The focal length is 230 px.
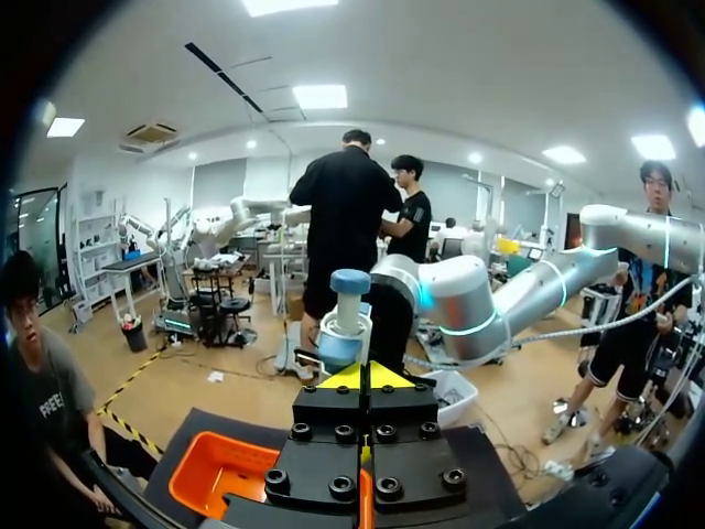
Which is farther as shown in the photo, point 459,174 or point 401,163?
point 459,174

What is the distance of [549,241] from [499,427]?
421.1cm

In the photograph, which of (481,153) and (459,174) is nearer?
(481,153)

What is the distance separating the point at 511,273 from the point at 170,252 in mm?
3589

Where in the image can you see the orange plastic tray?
(215, 475)

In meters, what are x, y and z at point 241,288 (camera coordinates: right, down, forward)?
(-1.905, 0.202, 3.319)

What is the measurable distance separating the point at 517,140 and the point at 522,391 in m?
3.376

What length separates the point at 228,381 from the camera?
1.429 meters

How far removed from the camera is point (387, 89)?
1.941 metres

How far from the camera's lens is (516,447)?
89.6 centimetres

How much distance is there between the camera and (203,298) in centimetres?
203.9

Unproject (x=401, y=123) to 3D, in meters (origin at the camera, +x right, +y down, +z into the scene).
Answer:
(0.555, -2.202, 2.858)

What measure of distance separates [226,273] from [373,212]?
129.4 centimetres

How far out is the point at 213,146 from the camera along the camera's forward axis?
10.317ft

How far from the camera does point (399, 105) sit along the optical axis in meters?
2.304

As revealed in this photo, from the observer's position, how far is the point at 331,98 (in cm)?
210.2

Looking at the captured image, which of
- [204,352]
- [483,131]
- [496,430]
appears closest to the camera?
[496,430]

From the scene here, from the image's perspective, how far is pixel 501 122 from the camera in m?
2.168
